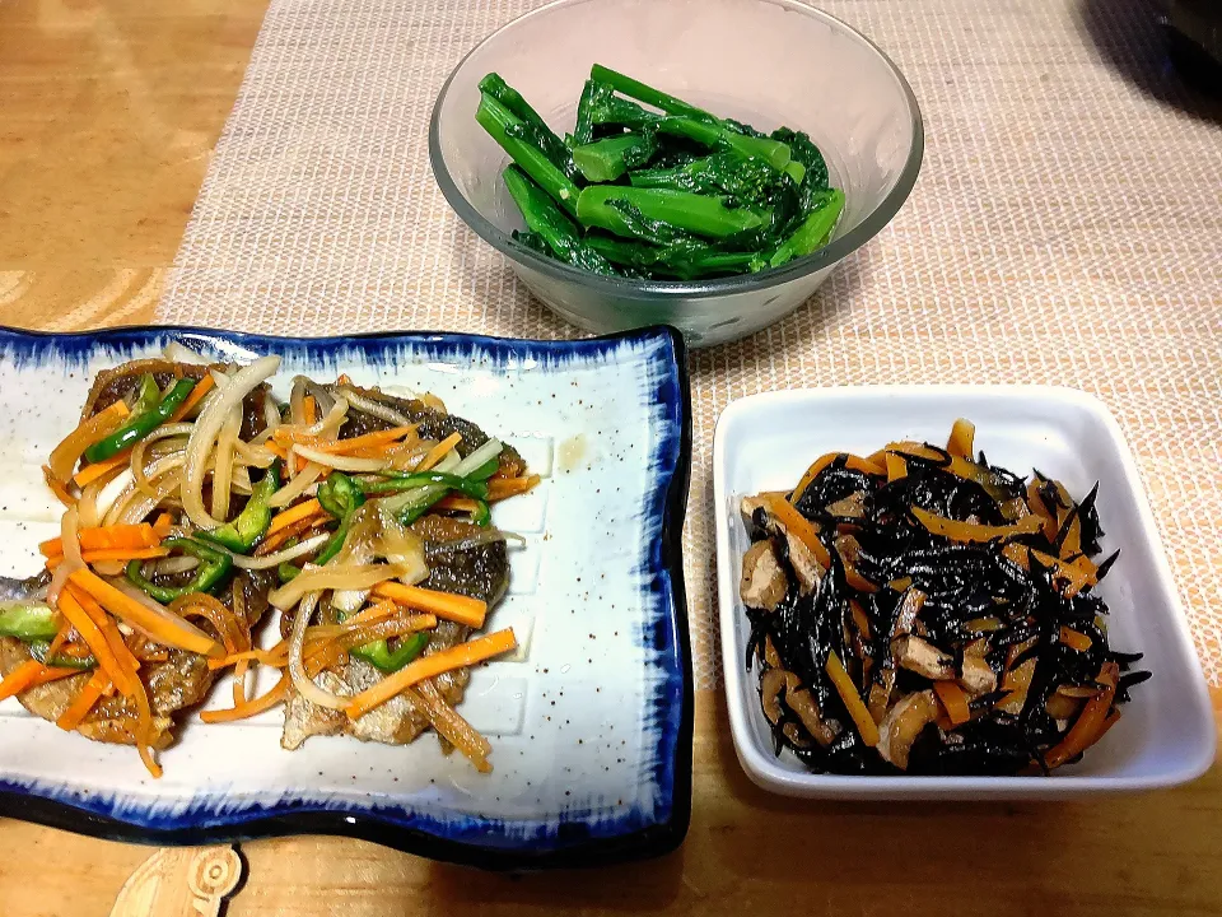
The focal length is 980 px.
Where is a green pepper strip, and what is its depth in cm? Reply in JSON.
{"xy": [423, 480], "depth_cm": 27.3}
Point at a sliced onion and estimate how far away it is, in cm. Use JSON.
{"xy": [213, 431], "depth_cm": 27.9}
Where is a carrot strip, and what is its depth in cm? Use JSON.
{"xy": [432, 669], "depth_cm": 25.3}
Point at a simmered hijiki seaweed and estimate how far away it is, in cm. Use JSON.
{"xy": [931, 615], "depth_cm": 23.6}
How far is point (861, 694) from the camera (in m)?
0.237
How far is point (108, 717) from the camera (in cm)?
25.0
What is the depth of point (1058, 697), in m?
0.236
